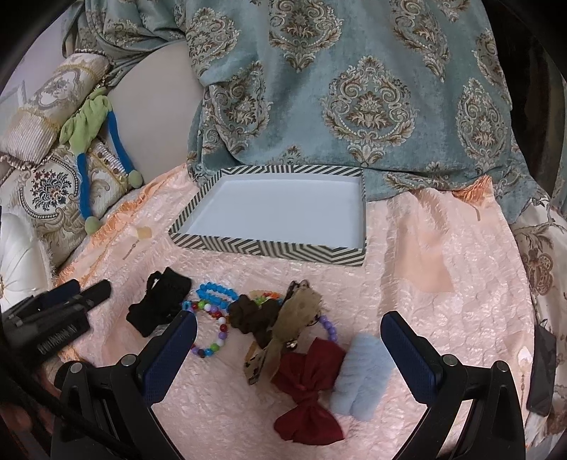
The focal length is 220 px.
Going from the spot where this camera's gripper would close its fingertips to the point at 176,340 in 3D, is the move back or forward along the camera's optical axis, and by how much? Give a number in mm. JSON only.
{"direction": "back", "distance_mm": 47}

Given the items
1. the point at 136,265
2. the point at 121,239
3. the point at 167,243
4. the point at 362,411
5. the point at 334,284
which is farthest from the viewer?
the point at 121,239

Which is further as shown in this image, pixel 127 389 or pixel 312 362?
pixel 312 362

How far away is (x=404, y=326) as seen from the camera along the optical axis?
87 mm

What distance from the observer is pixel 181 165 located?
0.632 metres

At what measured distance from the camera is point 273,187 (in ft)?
1.492

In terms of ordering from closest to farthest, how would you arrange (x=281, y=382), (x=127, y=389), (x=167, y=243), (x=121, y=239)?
1. (x=127, y=389)
2. (x=281, y=382)
3. (x=167, y=243)
4. (x=121, y=239)

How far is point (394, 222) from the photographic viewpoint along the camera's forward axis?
340mm

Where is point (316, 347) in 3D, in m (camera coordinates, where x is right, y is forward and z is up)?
(0.030, 0.197, -0.094)

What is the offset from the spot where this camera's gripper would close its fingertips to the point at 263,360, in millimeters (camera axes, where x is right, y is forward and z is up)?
(-22, 60, -69)

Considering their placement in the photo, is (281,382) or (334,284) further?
(334,284)

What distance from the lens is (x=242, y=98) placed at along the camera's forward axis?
444mm

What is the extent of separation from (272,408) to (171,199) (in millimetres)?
516

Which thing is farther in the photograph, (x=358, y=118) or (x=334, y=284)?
(x=358, y=118)

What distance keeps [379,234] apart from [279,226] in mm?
167

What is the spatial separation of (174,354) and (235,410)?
0.154 m

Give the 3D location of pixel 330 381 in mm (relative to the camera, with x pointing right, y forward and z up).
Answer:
(41, 172, -120)

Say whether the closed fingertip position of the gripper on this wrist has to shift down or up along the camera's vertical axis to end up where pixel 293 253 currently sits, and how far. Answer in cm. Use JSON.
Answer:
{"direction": "up", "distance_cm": 3.3}

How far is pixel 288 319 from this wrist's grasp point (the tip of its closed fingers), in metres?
0.064

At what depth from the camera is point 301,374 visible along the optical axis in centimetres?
18.0

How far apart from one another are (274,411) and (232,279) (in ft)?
0.614

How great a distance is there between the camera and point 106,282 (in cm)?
14.9

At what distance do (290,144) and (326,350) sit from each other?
0.444 metres

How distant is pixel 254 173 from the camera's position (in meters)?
0.475

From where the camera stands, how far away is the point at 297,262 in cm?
31.5

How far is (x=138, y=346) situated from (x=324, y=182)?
17.74 inches

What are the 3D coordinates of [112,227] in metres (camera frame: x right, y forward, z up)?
(-0.476, 0.458, 0.065)
